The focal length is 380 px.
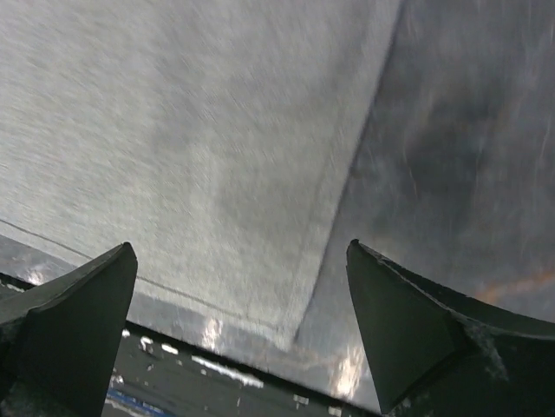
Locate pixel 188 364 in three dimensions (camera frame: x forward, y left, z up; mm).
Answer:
(229, 56, -97)

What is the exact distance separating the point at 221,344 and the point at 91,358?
123 millimetres

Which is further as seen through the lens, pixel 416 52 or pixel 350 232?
pixel 350 232

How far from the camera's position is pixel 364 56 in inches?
5.88

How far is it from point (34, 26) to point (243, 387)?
0.229 m

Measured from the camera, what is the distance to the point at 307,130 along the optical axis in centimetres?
16.4

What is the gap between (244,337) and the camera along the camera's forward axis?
0.211 meters

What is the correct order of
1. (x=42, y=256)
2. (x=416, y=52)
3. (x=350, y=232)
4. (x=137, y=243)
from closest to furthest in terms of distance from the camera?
1. (x=416, y=52)
2. (x=350, y=232)
3. (x=137, y=243)
4. (x=42, y=256)

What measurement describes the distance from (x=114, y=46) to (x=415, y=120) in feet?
0.460

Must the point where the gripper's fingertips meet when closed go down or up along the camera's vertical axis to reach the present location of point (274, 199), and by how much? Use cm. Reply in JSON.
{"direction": "up", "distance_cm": 2.2}

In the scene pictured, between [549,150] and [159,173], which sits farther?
[159,173]

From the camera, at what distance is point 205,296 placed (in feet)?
0.684

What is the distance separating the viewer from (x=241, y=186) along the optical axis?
0.181m

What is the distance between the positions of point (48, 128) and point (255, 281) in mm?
142

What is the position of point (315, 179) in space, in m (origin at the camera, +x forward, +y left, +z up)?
(0.171, -0.016, 0.013)

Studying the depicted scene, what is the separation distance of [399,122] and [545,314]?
101mm

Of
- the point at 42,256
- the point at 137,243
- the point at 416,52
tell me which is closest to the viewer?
the point at 416,52

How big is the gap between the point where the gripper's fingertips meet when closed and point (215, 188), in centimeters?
4.8

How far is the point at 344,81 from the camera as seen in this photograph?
15.4 centimetres

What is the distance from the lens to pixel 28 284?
9.66 inches

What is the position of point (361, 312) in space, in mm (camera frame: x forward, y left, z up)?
(134, -29, -36)

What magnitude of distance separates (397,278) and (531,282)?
90 mm

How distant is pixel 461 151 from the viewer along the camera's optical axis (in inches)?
6.01

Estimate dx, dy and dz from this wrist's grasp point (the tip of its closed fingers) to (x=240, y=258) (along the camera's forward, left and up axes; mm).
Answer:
(45, 4, -9)

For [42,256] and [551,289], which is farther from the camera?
[42,256]

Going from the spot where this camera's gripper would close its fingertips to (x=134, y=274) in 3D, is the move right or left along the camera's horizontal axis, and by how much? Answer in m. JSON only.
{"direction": "left", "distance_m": 0.042}

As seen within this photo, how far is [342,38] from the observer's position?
0.490 feet
